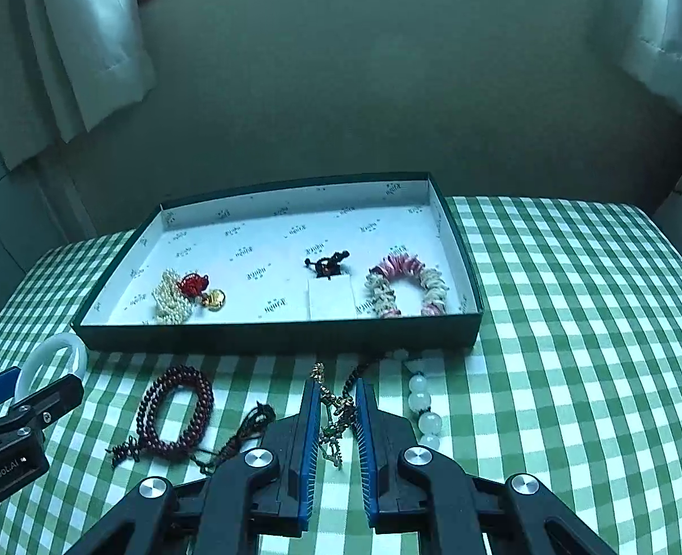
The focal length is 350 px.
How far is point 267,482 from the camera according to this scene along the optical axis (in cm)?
6.8

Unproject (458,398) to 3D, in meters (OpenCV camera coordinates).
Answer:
(0.073, 0.073, 0.196)

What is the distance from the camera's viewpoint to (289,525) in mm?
58

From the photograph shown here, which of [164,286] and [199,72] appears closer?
[164,286]

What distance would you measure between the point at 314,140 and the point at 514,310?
1.524 ft

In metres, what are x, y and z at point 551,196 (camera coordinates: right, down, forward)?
(0.424, -0.172, 0.595)

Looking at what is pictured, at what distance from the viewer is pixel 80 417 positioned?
0.201 m

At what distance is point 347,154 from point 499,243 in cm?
36.8

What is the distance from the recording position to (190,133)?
569 millimetres

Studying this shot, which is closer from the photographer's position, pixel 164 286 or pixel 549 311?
pixel 549 311

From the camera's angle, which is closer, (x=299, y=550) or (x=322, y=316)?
(x=299, y=550)

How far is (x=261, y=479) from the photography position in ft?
0.219

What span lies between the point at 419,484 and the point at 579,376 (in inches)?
7.64

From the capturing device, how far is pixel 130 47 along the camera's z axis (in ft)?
1.216

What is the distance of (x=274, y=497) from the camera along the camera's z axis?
6.4 centimetres

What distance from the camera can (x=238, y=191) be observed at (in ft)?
1.260

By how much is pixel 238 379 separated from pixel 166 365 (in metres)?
0.066
